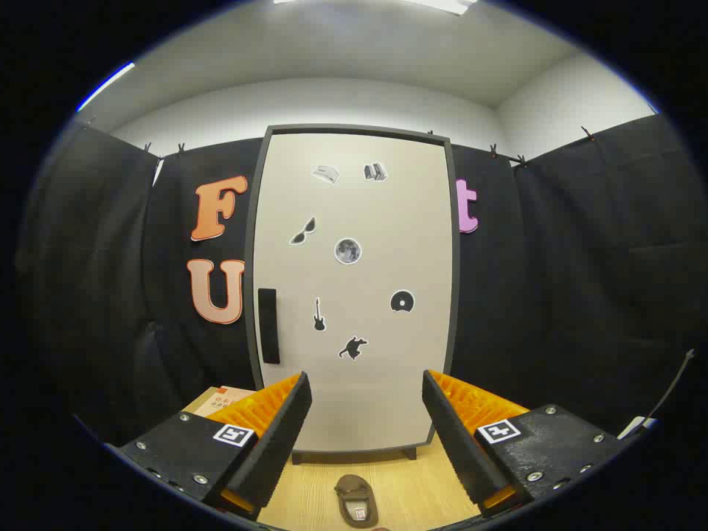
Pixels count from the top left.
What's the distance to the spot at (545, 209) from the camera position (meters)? 0.829 m
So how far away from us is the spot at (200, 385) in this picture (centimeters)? 85.4 cm
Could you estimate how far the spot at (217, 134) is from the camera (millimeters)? 965 mm
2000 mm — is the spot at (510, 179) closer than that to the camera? yes
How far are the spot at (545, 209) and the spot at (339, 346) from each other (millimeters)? 1110 mm
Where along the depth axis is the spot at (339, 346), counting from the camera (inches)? 15.1 in
